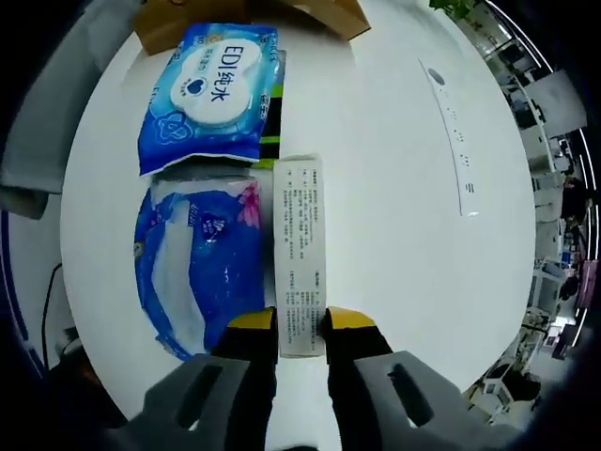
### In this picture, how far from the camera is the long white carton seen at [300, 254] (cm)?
~10.2 centimetres

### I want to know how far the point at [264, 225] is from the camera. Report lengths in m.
~0.162 metres

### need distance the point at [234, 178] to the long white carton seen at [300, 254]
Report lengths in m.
~0.068 metres

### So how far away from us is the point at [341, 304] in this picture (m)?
~0.172 metres

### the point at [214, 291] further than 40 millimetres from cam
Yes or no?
Yes

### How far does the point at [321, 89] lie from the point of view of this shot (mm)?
~179 millimetres

